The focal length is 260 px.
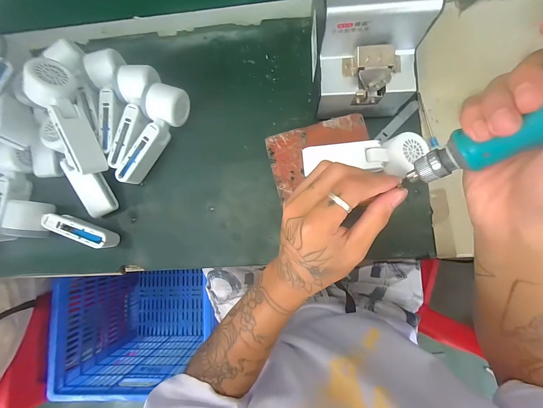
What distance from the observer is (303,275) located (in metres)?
0.232

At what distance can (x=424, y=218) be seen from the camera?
0.388m

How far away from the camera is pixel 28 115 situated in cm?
41.9

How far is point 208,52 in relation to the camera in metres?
0.436

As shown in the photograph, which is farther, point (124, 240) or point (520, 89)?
point (124, 240)

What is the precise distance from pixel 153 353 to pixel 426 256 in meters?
1.022

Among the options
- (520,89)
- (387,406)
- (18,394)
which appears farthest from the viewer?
(18,394)

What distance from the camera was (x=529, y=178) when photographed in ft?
0.543

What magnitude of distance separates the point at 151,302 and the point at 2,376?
19.93 inches

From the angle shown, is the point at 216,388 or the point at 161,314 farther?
the point at 161,314

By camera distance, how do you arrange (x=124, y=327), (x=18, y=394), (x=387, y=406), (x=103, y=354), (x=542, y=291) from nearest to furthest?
(x=542, y=291) → (x=387, y=406) → (x=18, y=394) → (x=103, y=354) → (x=124, y=327)

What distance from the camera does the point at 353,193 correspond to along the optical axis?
0.197 metres

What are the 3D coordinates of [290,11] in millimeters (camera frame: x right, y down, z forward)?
(32, -331, 439)

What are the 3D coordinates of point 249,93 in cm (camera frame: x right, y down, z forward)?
(-3.7, -18.5, 42.9)

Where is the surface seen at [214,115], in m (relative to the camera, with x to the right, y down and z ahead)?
(-0.096, -0.148, 0.429)

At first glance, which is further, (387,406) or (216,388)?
(216,388)

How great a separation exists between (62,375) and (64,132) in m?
0.793

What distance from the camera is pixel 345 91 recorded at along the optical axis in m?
0.335

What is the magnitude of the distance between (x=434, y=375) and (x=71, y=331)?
0.961m

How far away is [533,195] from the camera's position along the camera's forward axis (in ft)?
0.541

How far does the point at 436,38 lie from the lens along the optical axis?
44.0 cm

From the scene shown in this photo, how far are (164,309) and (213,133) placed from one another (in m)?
0.993

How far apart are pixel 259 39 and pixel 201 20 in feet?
0.353
